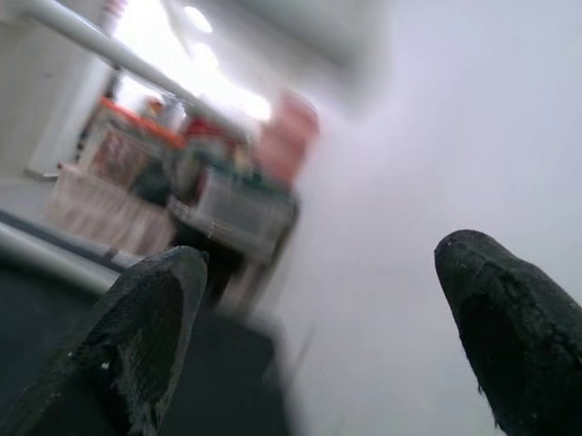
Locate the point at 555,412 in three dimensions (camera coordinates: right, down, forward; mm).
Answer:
(44, 33, 61)

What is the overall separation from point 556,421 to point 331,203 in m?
0.729

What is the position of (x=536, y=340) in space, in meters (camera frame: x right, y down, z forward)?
(0.041, 0.021, 0.062)

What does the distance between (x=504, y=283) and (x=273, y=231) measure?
0.993 metres

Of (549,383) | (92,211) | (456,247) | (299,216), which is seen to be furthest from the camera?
(92,211)

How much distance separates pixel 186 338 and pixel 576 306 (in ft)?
0.264

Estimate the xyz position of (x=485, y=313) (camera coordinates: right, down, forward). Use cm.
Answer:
(4.0, 2.1, 7.6)

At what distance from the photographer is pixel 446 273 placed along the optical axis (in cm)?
9.4

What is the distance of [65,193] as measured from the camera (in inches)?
48.12

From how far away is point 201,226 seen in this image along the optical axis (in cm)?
105.1

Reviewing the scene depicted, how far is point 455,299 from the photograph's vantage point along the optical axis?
0.089m

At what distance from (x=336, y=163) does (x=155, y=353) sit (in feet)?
2.514

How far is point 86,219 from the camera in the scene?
4.088ft

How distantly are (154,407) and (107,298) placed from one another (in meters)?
0.023

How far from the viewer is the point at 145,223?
50.70 inches

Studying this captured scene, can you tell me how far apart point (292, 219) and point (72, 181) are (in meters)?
0.774

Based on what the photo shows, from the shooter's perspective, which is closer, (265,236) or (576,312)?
(576,312)

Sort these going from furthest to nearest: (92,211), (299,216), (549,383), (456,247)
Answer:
(92,211), (299,216), (456,247), (549,383)

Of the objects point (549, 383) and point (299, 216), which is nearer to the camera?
point (549, 383)

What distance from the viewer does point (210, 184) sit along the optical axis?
3.329 feet

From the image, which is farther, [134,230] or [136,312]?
[134,230]

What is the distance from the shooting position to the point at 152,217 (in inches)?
50.79

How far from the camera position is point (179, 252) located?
0.289 feet
